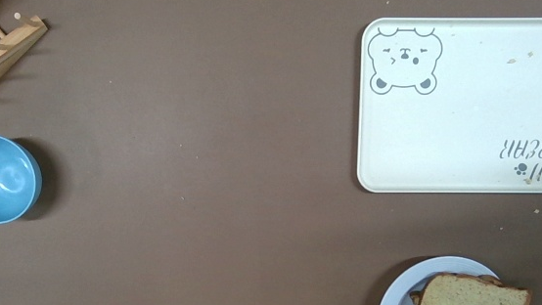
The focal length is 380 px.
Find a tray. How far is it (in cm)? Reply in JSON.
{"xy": [459, 115], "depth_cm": 60.0}
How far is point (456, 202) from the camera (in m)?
0.619
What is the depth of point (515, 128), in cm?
60.0
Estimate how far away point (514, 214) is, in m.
0.621
